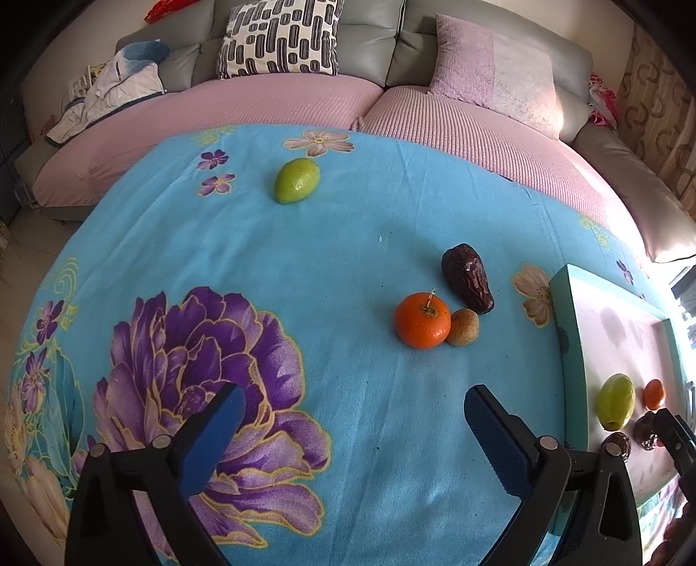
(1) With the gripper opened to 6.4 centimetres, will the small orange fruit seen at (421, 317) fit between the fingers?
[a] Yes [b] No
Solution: a
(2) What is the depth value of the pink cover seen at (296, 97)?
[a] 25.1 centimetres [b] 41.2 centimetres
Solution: b
